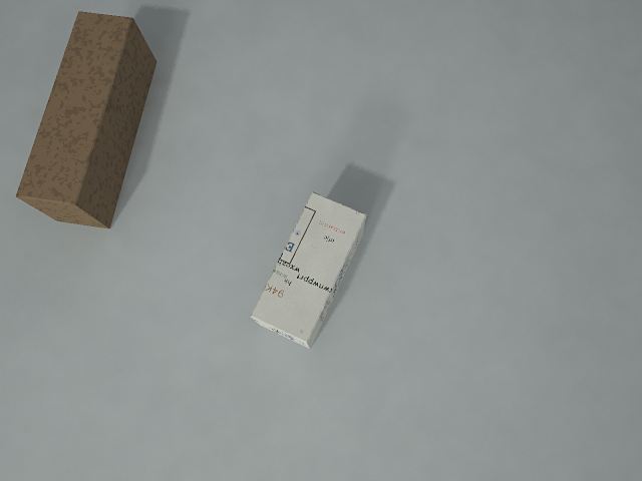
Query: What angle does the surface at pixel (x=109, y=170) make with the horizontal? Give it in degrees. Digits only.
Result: 90
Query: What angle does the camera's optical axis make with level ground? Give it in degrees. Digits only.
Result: 74
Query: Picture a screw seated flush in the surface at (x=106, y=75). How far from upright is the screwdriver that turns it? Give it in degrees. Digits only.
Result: 0
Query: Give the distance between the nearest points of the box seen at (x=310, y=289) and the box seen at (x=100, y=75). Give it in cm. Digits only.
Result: 11
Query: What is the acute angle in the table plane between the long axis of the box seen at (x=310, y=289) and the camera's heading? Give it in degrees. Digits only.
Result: 29
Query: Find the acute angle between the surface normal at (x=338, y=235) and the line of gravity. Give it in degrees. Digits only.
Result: 0
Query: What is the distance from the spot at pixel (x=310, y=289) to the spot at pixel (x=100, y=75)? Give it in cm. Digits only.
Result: 18
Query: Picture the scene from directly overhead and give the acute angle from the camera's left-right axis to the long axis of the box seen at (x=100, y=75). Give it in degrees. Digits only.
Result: 81
